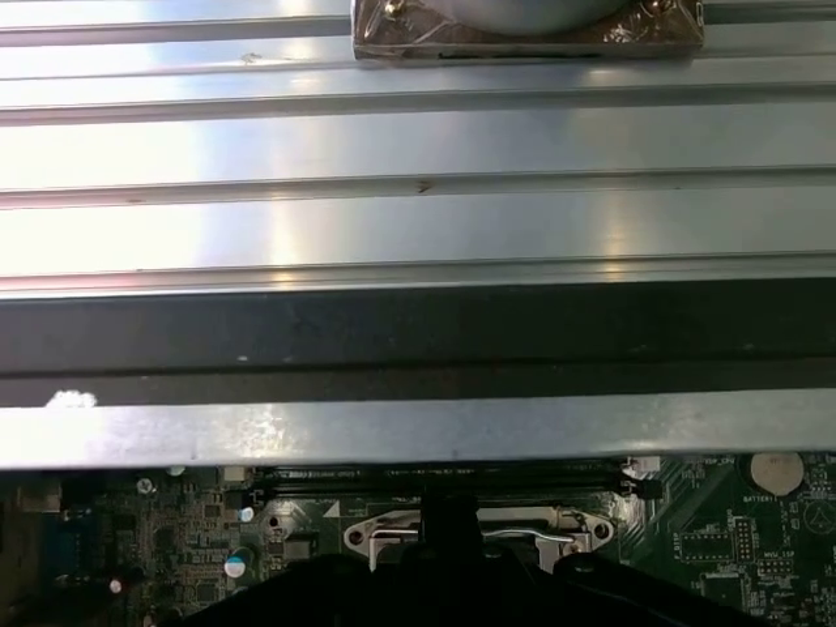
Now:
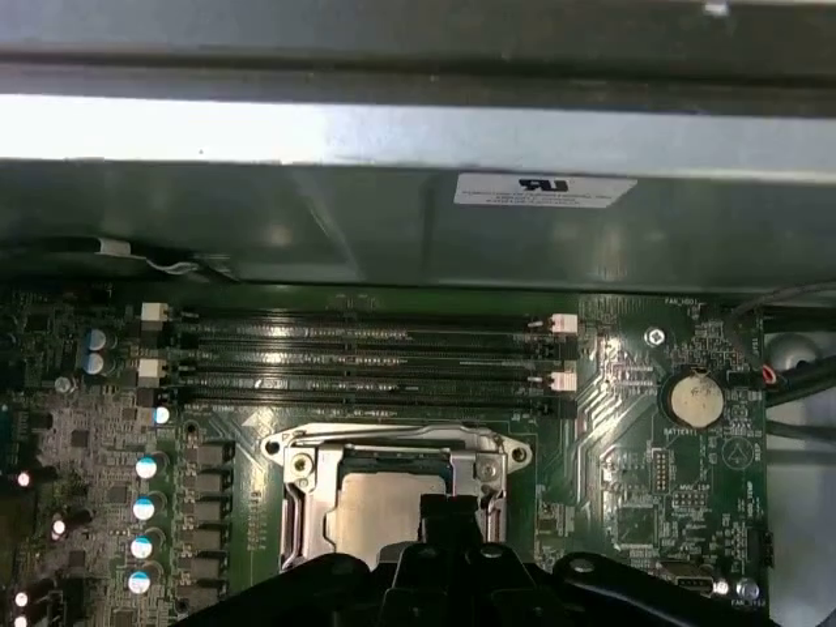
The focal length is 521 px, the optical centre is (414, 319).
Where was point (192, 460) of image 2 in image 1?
[277, 554]
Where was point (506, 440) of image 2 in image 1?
[588, 518]
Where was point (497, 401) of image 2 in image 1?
[579, 480]
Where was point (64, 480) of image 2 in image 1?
[151, 580]
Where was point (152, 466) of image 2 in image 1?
[240, 566]
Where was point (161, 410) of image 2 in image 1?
[247, 510]
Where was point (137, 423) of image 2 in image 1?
[220, 520]
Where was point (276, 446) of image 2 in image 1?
[359, 535]
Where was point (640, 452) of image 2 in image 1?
[722, 521]
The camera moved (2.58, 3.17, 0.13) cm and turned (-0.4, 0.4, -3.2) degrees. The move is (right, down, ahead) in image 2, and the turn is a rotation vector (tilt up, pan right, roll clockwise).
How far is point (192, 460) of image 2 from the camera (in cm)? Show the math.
Match in image 1: (277, 554)
Lens distortion: small
Without the rotation = (277, 554) rotated by (0.4, -0.4, 3.2) degrees = (261, 542)
Parallax in y = 542 - 460 = 82 px
Pixels from centre = 542 - 319 = 223 px
Depth = (focal length * move down - pixels from centre * move ahead) / parallax = (521 * 3.17 - 223 * 0.13) / 82 = (1651.57 - 28.99) / 82 = 1622.58 / 82 = 19.8 cm
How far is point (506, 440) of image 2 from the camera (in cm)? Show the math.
Match in image 1: (588, 518)
Lens distortion: small
Without the rotation = (588, 518) rotated by (0.4, -0.4, 3.2) degrees = (572, 523)
Parallax in y = 523 - 440 = 83 px
Pixels from centre = 523 - 319 = 204 px
Depth = (focal length * move down - pixels from centre * move ahead) / parallax = (521 * 3.17 - 204 * 0.13) / 83 = (1651.57 - 26.52) / 83 = 1625.05 / 83 = 19.6 cm
